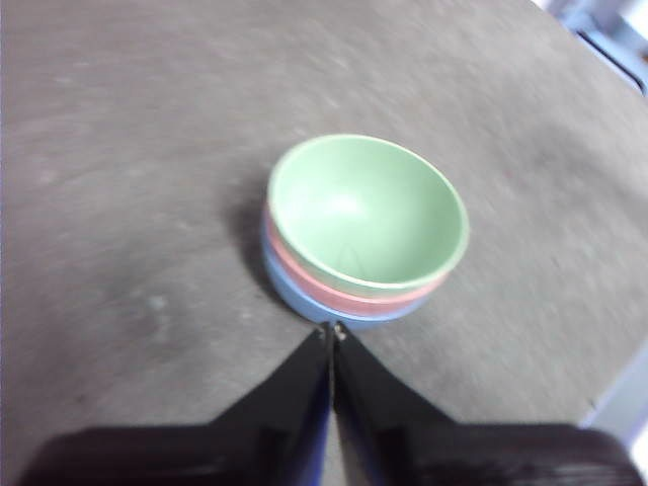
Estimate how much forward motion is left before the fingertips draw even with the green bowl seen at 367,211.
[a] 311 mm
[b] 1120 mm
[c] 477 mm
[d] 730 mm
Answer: a
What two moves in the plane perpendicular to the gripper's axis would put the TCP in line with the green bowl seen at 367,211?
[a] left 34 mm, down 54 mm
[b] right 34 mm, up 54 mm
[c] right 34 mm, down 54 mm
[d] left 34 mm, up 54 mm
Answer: c
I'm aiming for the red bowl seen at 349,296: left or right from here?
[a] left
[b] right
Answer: b
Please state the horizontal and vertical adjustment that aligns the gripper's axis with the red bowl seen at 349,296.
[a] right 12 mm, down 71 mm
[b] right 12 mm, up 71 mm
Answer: a
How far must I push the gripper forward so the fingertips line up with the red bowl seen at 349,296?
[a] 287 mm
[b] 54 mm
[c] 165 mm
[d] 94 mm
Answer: c
